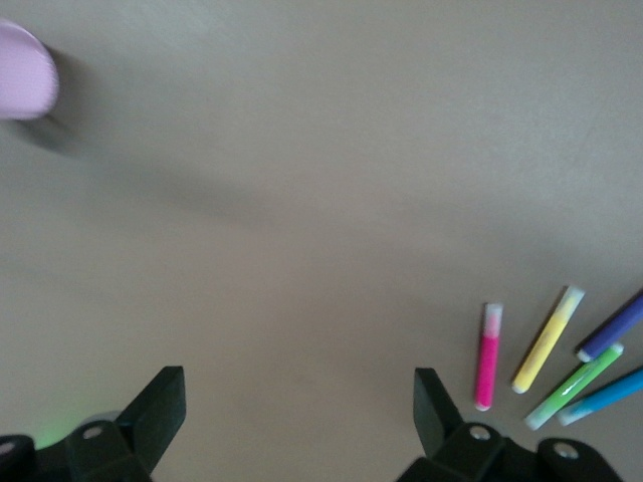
Q: To set a block down between the pink cup at pixel (27, 67) and the pink marker at pixel (489, 341) in the image, which side of the pink marker at pixel (489, 341) should it go on, left or right?
A: Left
Q: If the gripper's shell got scuffed by the pink marker at pixel (489, 341), which side, right or left in the camera's view, would the scuff least likely be on?
A: Left
Q: Reading the picture as a north-up map, is the pink marker at pixel (489, 341) further north than the pink cup at pixel (27, 67)?
A: No
Q: If I poke the pink cup at pixel (27, 67) on its left side, will it slide toward the centre of the photo?
A: Yes
